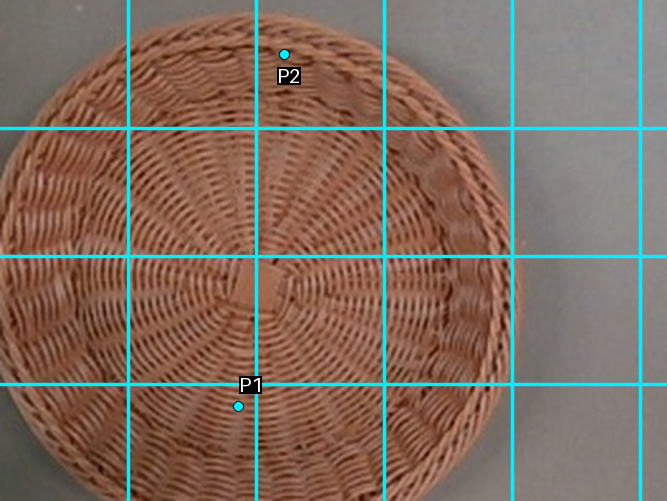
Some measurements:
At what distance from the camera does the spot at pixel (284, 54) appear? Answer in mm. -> 525
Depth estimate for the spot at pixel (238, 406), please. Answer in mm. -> 587
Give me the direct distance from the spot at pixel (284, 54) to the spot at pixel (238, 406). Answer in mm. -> 206
